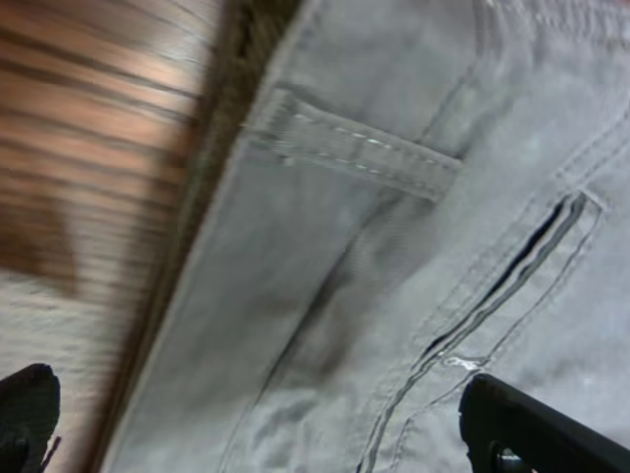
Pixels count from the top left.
Estimate how far the pale grey garment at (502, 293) sits to the left or right of the gripper tips.
A. 7.8 cm right B. 7.8 cm left

A. 7.8 cm right

Tell me the along-axis distance from the gripper's tips to the pale grey garment.
A. 4.5 cm B. 2.0 cm C. 3.0 cm D. 1.3 cm

A. 4.5 cm

